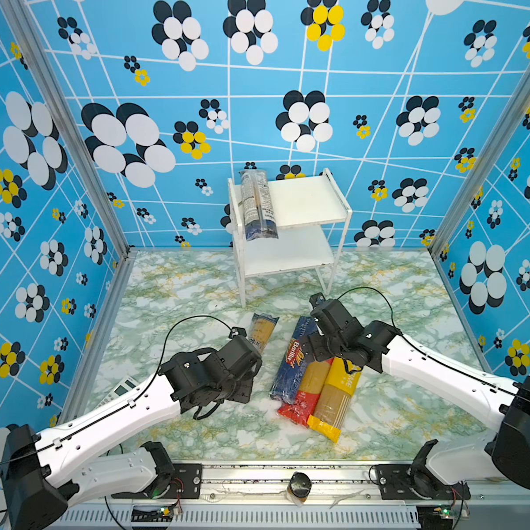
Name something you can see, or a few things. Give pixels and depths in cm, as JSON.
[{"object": "black round knob", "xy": [299, 484], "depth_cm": 65.8}]
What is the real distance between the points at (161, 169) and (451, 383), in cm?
94.4
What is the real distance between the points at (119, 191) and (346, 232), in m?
0.741
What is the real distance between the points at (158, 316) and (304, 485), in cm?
64.1
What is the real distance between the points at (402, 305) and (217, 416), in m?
0.675
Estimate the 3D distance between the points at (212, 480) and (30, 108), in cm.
98.0
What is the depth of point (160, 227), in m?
1.195
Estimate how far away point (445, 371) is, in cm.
49.1
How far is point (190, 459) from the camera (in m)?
0.790
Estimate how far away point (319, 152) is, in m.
0.976
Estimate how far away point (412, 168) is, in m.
1.006
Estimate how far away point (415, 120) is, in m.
0.900
